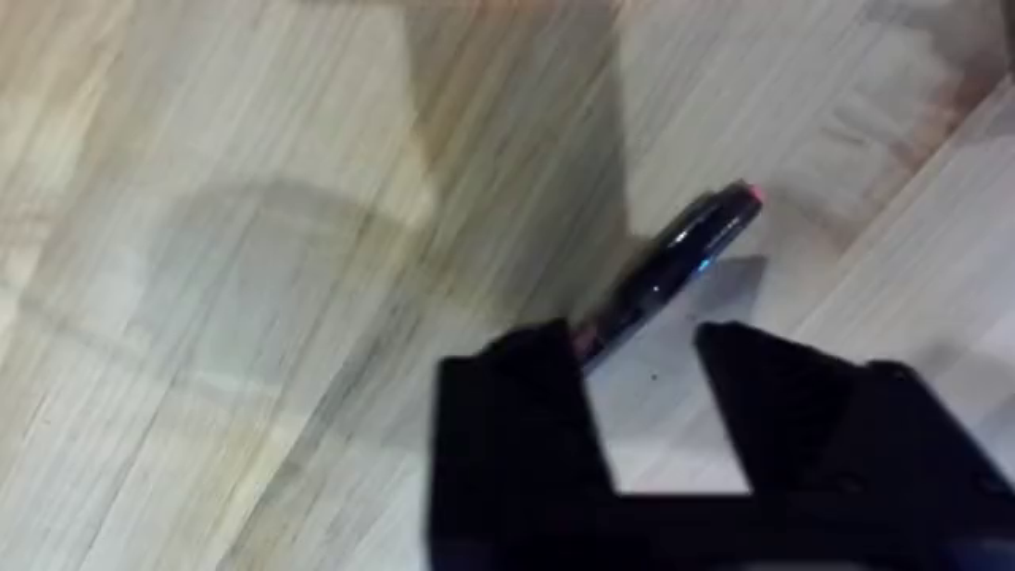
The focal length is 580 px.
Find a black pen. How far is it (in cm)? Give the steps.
Pixel: (666, 276)
Opposite edges: (645, 255), (681, 291)
Size in pixels = sqrt((681 - 645)^2 + (291 - 255)^2) = 51 px
Physical size: about 1.7 cm
Distance = focal length * physical size / size in pixels = 580 * 1.7 / 51 = 19.3 cm
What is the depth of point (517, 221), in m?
0.185
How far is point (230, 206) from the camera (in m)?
0.168
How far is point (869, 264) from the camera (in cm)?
21.7
